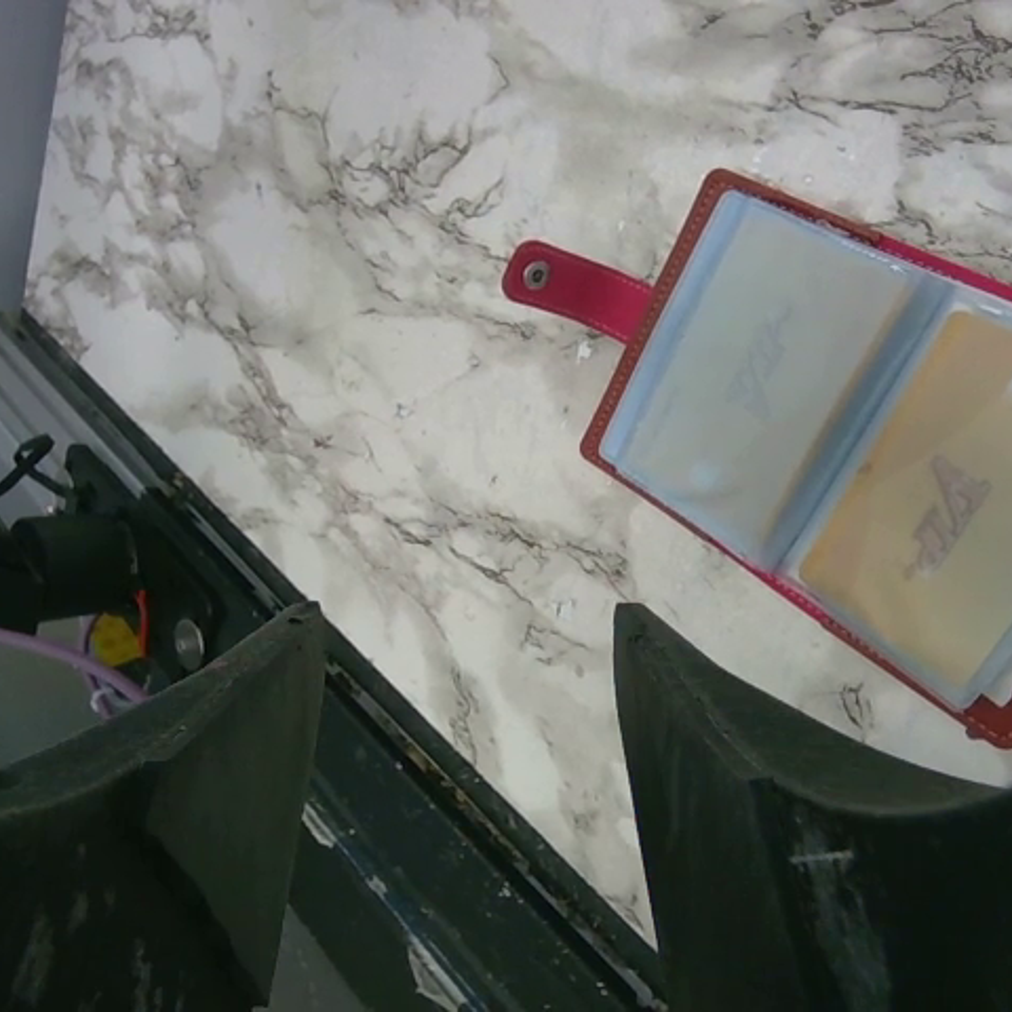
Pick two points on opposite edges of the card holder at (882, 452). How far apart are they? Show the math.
True span ~ 10.1 cm
Opposite edges: (737, 560), (948, 263)
Span in pixels = sqrt((948 - 737)**2 + (560 - 263)**2) = 364 px
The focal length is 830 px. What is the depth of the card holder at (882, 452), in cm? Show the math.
Distance = focal length * true span / span in pixels = 830 * 10.1 / 364 = 23.0 cm
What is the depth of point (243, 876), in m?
0.102
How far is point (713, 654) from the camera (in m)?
0.275
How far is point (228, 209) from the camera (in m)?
0.436
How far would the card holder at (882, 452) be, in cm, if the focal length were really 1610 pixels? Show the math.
Distance = focal length * true span / span in pixels = 1610 * 10.1 / 364 = 44.7 cm
